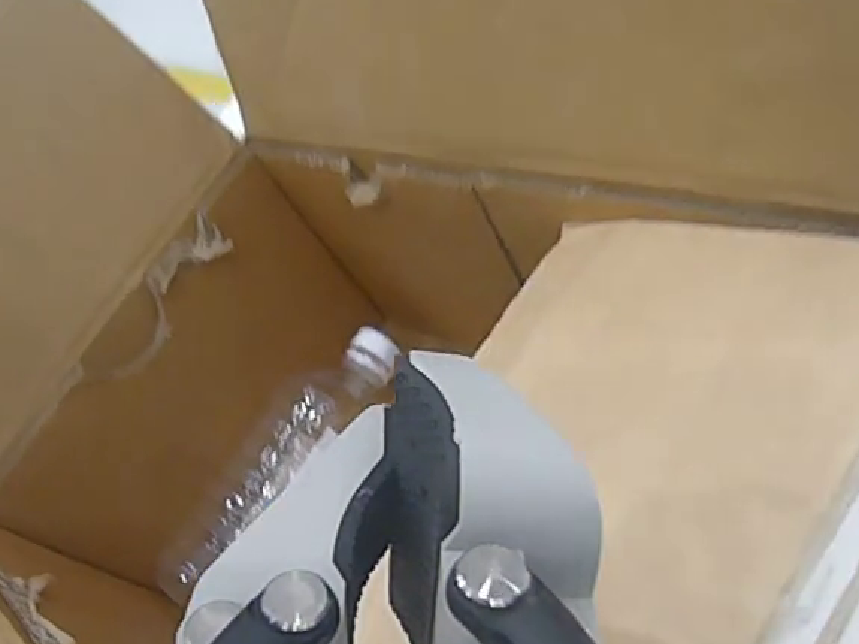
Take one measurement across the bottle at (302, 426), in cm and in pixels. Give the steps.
Actual size ≈ 18.6 cm
Edge pixels: (160, 582), (386, 335)
Size in the image = √((386 − 160)² + (582 − 335)²) = 335 px
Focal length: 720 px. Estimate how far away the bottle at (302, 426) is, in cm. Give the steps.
Distance = focal length × actual size / size in the image = 720 × 18.6 / 335 = 40.0 cm
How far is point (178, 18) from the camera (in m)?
2.53
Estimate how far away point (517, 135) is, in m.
0.24
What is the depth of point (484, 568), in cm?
8.7
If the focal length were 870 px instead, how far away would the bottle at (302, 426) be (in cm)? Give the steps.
Distance = focal length × actual size / size in the image = 870 × 18.6 / 335 = 48.3 cm
